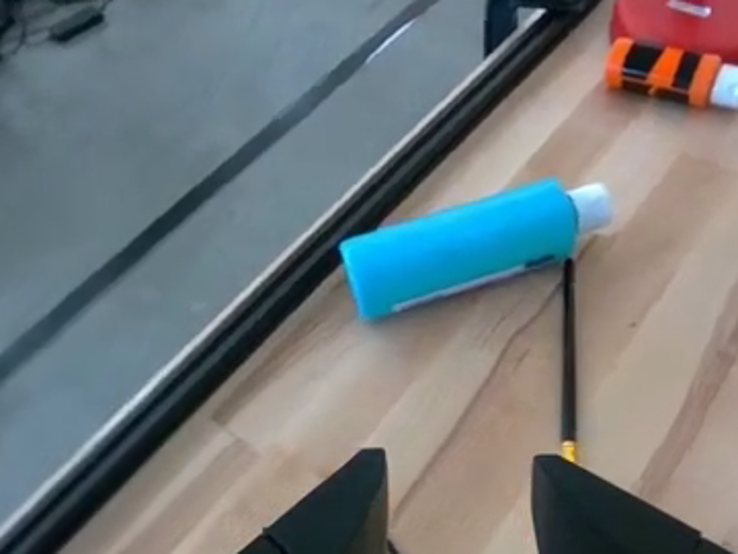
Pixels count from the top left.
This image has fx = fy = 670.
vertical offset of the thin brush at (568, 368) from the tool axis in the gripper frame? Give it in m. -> Move the gripper 0.074 m down.
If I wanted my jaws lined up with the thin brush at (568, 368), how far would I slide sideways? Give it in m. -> 0.084 m right, more or less.
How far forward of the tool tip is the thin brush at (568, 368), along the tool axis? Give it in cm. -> 25.2 cm or so.
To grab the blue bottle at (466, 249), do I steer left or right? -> I'd say right.
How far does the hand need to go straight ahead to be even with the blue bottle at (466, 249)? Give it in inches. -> Roughly 11.3 in.
